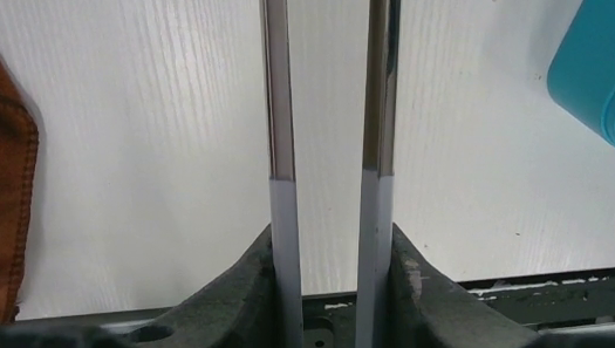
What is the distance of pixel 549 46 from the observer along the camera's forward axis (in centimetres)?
26.2

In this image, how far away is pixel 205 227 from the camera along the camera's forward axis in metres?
0.302

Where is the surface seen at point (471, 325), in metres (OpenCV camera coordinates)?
(0.024, 0.022, 0.073)

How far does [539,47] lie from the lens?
0.858 ft

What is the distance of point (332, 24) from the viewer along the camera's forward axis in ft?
0.815

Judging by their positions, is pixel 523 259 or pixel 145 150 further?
pixel 523 259

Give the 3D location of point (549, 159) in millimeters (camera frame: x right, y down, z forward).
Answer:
(147, -8, 297)

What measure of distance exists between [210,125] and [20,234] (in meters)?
0.113

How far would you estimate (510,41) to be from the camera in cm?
25.9

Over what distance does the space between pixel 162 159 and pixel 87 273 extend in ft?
0.301

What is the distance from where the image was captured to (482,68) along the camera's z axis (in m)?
0.265

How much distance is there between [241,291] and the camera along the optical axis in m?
0.094

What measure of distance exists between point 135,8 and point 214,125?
0.068 m

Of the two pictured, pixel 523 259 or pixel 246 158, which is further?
pixel 523 259

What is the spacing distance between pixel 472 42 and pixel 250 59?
0.378ft

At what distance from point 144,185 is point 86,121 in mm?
45

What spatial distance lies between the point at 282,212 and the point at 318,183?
18.5 cm

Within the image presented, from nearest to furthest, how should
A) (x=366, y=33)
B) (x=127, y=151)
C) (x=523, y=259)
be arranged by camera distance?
1. (x=366, y=33)
2. (x=127, y=151)
3. (x=523, y=259)

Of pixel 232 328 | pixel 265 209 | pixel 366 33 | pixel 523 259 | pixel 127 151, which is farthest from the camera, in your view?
pixel 523 259

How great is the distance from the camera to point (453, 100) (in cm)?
27.3

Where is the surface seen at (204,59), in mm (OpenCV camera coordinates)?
(-51, -57, 253)

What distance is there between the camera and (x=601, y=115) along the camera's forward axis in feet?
0.735

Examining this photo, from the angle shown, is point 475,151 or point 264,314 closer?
point 264,314
